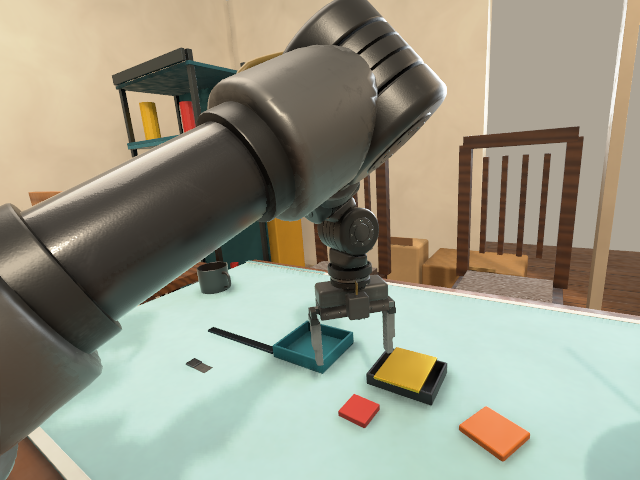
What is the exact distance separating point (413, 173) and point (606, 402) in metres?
2.234

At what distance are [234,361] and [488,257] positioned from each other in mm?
1865

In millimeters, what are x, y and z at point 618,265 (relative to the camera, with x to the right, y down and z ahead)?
(2764, 236, 3132)

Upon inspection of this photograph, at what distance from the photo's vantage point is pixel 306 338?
86.4 centimetres

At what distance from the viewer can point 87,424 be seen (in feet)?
2.056

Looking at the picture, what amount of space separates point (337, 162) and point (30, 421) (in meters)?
0.175

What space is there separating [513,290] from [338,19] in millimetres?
1530

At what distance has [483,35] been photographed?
2.191 m

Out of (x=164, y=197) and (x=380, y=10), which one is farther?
(x=380, y=10)

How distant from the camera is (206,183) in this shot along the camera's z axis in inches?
6.31

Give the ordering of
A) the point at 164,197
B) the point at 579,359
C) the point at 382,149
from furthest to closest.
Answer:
the point at 579,359
the point at 382,149
the point at 164,197

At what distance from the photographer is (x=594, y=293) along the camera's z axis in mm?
2131

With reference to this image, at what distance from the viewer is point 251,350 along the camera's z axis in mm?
831

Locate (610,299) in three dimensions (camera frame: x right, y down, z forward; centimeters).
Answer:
(214.4, 43.9, 249.6)

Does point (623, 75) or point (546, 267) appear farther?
point (546, 267)

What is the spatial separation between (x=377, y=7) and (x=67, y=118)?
7.616 ft

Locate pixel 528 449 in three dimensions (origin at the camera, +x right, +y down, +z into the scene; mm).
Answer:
(313, 315, 508)

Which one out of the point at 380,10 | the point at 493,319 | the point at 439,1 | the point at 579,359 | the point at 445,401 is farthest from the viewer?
the point at 380,10

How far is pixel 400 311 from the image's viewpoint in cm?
97.5

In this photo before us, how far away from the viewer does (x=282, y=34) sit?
301.1cm

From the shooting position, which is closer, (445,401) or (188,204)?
(188,204)

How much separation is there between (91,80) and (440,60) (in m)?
2.446

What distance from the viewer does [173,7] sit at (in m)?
2.823
